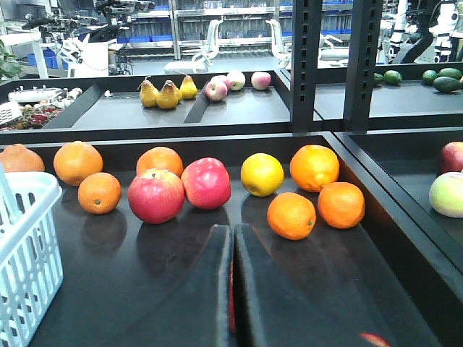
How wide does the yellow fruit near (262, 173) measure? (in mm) 82 millimetres
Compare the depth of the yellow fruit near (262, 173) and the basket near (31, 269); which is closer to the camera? the basket
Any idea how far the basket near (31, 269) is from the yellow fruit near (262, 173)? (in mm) 399 millimetres
